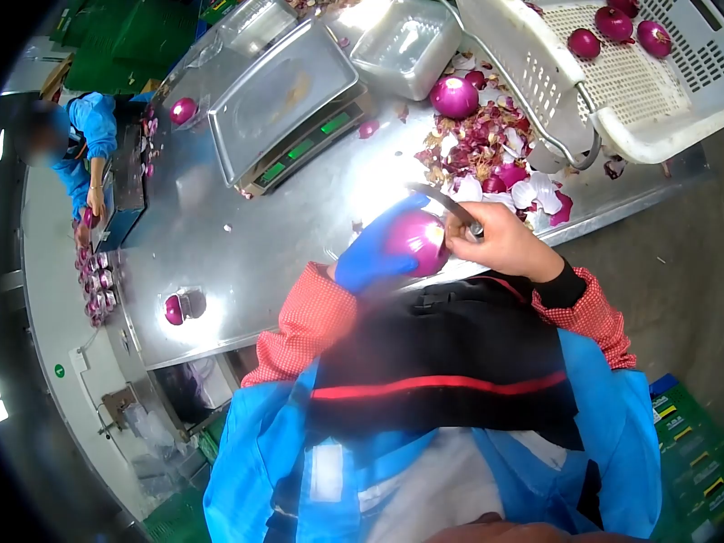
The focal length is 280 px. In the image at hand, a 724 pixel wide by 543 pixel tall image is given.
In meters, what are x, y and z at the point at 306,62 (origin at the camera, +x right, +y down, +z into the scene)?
(-0.115, -0.394, 0.411)

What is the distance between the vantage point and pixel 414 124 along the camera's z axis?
1.518 feet

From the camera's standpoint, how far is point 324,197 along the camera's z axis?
561 millimetres

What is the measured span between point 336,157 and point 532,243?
418 millimetres

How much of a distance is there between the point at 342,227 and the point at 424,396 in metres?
0.414

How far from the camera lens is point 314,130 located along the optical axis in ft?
1.546

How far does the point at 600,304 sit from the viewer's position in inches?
8.55

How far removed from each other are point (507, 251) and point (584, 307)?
11.2 centimetres

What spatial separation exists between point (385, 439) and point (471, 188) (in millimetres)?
393

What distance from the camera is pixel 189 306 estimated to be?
78.6cm

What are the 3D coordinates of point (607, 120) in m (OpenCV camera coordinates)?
(0.194, -0.124, 0.132)

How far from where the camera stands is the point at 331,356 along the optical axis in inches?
11.60

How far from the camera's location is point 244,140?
48.6cm

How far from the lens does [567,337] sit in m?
0.212

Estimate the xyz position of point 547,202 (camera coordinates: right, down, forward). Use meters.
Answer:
(0.321, -0.122, 0.397)

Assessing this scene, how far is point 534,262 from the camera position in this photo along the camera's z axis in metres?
0.250
